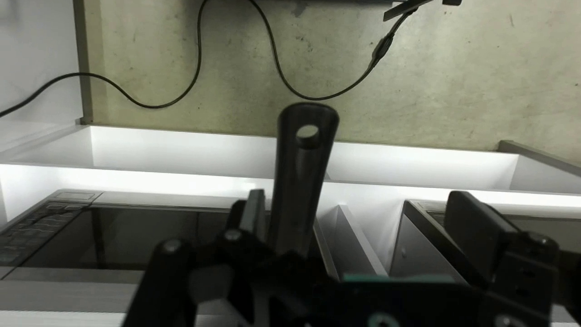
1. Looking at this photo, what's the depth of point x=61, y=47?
approximately 0.916 meters
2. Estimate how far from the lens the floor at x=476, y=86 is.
approximately 1.162 meters
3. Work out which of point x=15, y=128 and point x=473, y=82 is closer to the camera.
point x=15, y=128
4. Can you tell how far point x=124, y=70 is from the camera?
approximately 1.093 meters
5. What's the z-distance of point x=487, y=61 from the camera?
approximately 1.137 meters
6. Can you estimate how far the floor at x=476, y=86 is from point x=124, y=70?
approximately 1.199 meters
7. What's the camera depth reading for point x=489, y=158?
approximately 1.129 meters
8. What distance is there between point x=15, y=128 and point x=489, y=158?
approximately 1.354 meters
